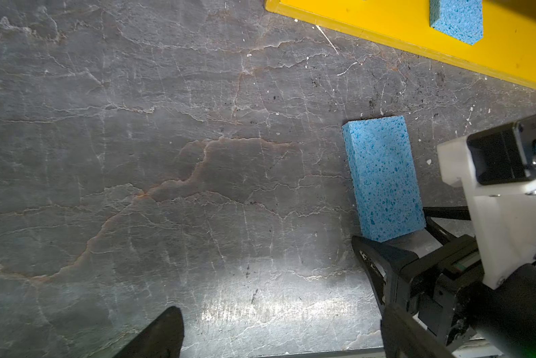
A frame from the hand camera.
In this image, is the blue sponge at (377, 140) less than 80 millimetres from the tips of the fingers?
Nope.

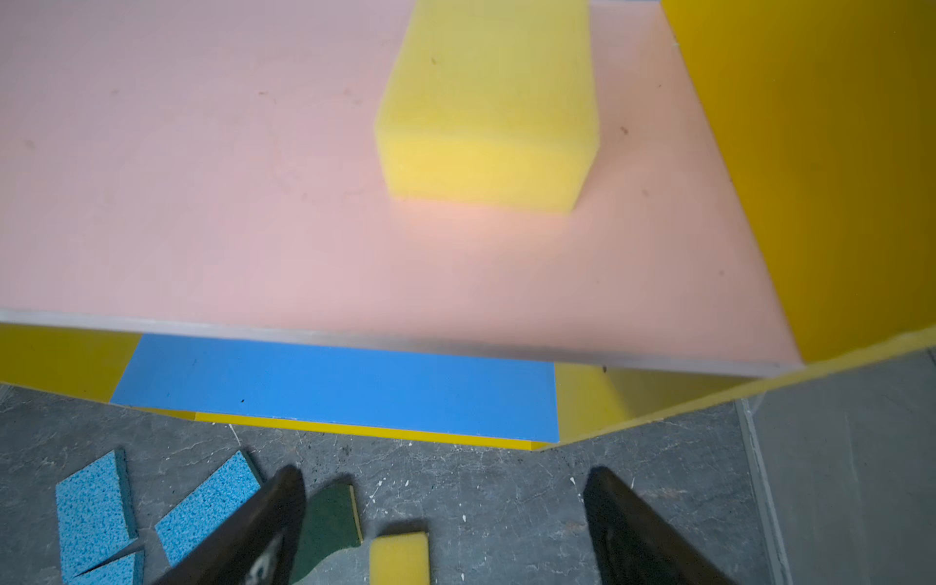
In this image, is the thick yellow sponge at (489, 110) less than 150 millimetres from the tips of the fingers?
Yep.

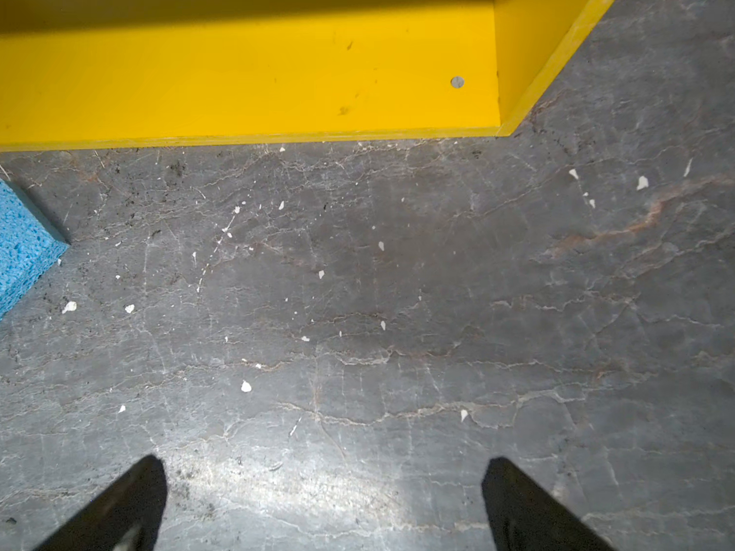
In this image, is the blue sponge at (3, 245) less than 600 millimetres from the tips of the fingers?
Yep.

